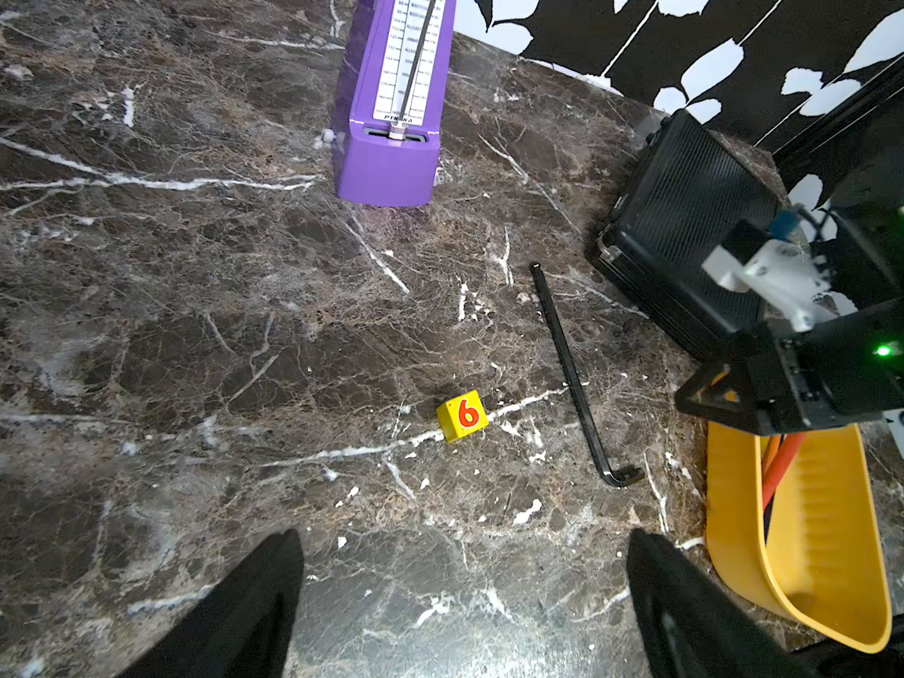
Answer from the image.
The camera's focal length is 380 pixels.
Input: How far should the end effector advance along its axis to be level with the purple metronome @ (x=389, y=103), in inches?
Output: about 11.2 in
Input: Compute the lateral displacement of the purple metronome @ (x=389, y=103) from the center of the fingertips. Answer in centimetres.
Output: left 6.5 cm
